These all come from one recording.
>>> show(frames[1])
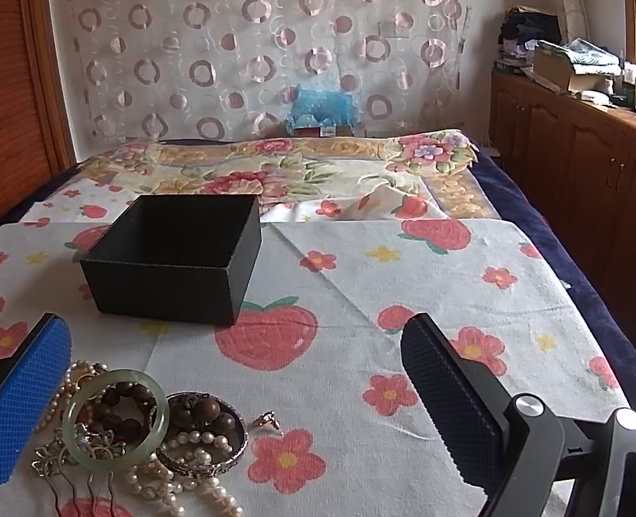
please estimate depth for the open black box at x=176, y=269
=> 28.7 cm.
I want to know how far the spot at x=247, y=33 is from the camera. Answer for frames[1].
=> 186.3 cm.
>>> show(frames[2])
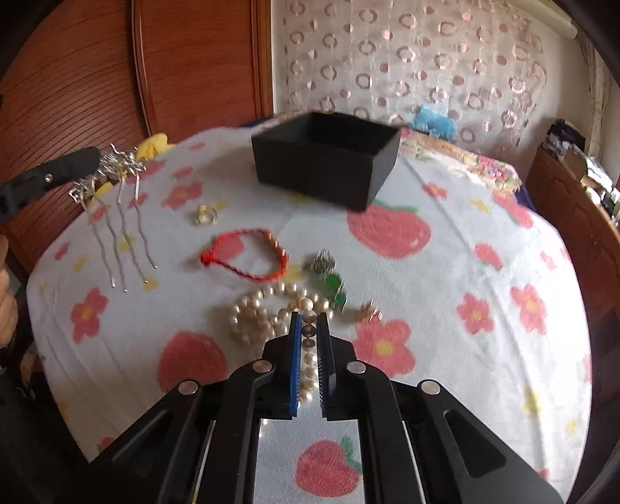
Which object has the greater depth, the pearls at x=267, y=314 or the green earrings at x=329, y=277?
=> The green earrings.
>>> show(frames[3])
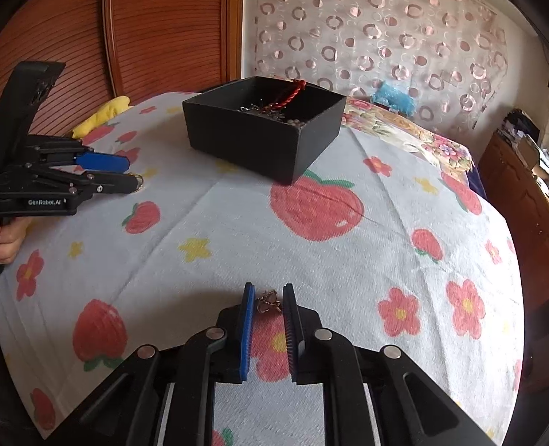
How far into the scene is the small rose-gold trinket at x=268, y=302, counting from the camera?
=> 12.0 cm.
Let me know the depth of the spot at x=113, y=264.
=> 13.1 cm.
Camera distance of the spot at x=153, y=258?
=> 13.9 cm.
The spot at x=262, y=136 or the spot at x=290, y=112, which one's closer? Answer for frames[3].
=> The spot at x=262, y=136.
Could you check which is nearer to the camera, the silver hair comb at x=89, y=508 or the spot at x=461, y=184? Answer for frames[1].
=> The silver hair comb at x=89, y=508.
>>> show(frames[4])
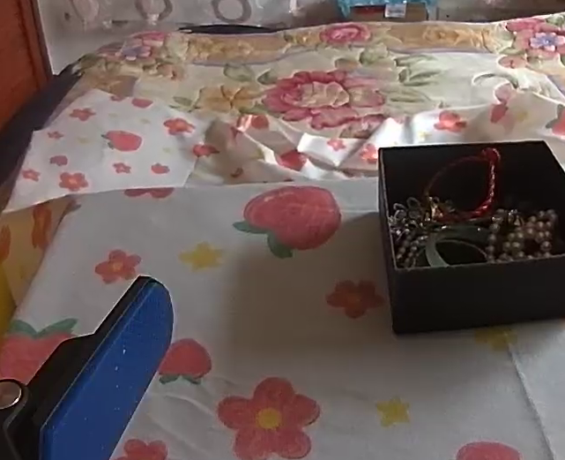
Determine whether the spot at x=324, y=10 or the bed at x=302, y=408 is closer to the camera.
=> The bed at x=302, y=408.
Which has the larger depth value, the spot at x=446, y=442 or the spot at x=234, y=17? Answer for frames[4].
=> The spot at x=234, y=17.
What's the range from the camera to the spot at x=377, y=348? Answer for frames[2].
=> 13.3 cm.
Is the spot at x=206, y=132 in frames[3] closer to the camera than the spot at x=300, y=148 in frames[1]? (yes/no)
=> Yes.
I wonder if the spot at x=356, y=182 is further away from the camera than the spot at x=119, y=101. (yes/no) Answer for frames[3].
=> No.
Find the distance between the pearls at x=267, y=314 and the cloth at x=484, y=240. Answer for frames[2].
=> 21.8 cm.
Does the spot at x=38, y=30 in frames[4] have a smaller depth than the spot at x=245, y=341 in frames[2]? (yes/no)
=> No.
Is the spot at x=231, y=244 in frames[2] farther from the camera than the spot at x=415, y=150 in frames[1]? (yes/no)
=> No.
